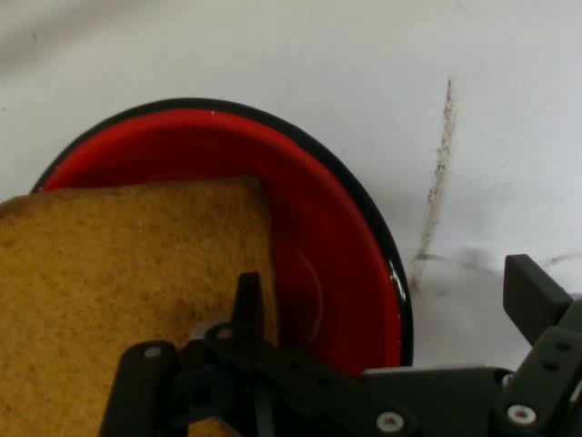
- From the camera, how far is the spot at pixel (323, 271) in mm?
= 232
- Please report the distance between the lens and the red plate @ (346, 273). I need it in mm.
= 218
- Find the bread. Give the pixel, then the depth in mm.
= (117, 282), 203 mm
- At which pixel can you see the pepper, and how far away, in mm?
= Not in view.
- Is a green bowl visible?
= No.
